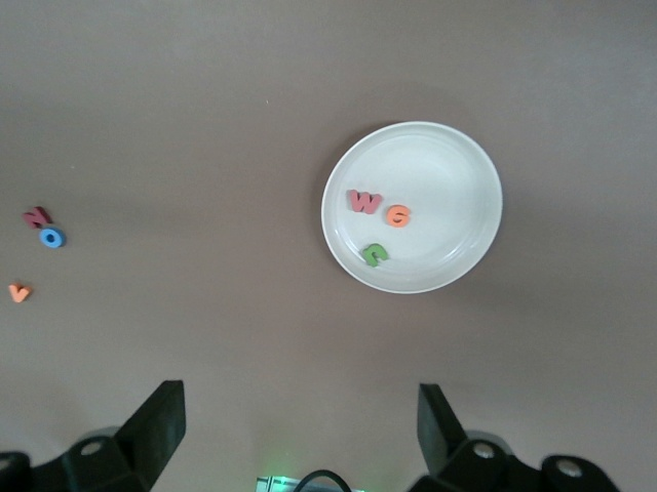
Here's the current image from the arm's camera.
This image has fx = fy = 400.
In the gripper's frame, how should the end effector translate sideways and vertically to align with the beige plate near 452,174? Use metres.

right: 0.15 and up: 0.11

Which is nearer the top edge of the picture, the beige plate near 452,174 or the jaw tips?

the beige plate near 452,174

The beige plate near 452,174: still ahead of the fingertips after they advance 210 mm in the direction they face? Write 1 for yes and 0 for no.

1

